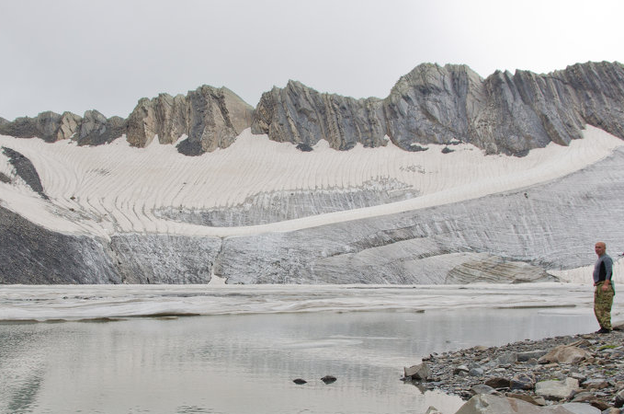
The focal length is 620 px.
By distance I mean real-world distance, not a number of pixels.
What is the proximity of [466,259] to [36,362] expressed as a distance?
3227 centimetres

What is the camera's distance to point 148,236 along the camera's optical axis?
3644 cm

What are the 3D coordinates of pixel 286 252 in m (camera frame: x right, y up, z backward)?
(-1.55, -2.69, -36.28)

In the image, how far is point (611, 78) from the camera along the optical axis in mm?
63324

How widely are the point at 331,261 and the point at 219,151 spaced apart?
2940 centimetres

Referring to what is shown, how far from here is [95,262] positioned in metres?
32.3

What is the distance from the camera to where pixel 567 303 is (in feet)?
79.1

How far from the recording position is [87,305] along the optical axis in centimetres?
1889

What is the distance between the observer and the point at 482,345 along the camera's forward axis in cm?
1125

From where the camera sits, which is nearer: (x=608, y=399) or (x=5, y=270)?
(x=608, y=399)

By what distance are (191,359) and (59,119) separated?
216ft

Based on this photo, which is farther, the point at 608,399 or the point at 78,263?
the point at 78,263

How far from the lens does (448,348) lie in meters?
11.2

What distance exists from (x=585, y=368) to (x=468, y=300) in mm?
17735

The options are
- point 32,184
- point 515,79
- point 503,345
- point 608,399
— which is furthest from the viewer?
point 515,79

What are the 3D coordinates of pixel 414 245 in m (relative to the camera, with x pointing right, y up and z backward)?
(6.20, -2.40, -38.76)

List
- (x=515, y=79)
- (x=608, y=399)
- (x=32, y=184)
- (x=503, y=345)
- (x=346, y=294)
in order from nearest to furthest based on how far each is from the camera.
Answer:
(x=608, y=399)
(x=503, y=345)
(x=346, y=294)
(x=32, y=184)
(x=515, y=79)

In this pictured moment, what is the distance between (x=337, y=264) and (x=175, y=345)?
25.3 metres

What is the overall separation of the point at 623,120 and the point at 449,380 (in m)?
58.0

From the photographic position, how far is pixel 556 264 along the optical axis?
3933cm

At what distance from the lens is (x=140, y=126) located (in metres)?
65.2

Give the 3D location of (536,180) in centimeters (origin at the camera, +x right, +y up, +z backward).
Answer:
(1563, 169, -4603)

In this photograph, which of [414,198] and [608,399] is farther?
[414,198]
